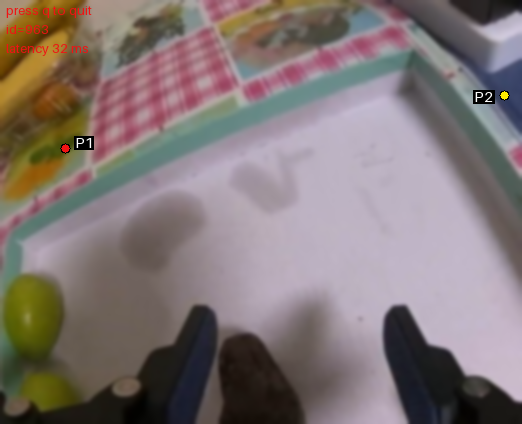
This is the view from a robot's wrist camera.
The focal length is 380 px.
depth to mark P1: 0.29 m
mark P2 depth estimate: 0.19 m
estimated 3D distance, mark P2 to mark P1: 0.33 m
